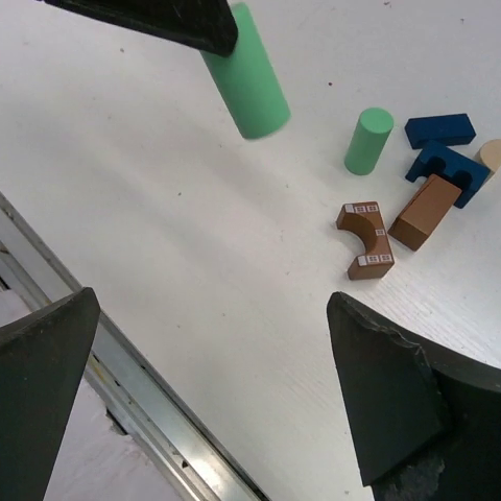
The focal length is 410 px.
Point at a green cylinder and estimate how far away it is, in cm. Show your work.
Pixel: (243, 75)
Opposite edges: (216, 84), (270, 62)
Span in pixels = √((270 - 216)² + (84 - 62)²) = 58 px
Real span ≈ 2.8 cm
Distance from the camera = focal length × real span / span in pixels = 410 × 2.8 / 58 = 19.8 cm
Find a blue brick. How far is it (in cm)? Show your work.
Pixel: (450, 129)
Opposite edges: (406, 134), (473, 128)
Span in pixels = √((473 - 406)² + (134 - 128)²) = 67 px
Real span ≈ 6.3 cm
Distance from the camera = focal length × real span / span in pixels = 410 × 6.3 / 67 = 38.6 cm
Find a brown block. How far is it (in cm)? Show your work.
Pixel: (429, 206)
Opposite edges: (401, 242), (446, 181)
Span in pixels = √((446 - 401)² + (242 - 181)²) = 76 px
Real span ≈ 6.4 cm
Distance from the camera = focal length × real span / span in pixels = 410 × 6.4 / 76 = 34.5 cm
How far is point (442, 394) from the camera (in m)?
0.072
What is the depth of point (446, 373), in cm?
7.7
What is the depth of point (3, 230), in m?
0.388
